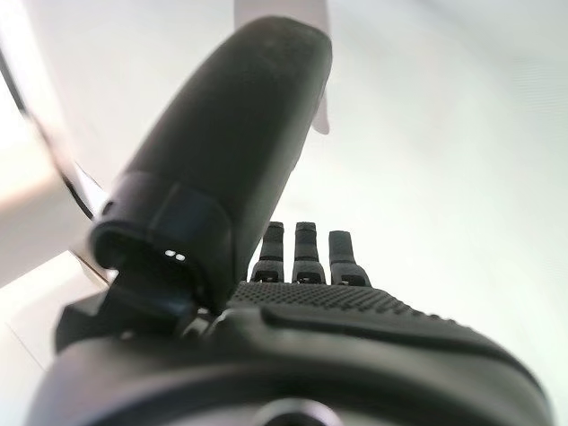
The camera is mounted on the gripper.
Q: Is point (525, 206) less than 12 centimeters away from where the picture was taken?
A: no
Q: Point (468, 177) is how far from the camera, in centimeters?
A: roughly 27.3 centimeters
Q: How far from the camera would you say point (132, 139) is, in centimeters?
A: roughly 54.2 centimeters
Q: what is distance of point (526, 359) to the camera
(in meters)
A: roughly 0.320 meters
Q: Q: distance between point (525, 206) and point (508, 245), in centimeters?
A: roughly 4.0 centimeters
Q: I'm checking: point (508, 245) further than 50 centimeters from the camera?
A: no
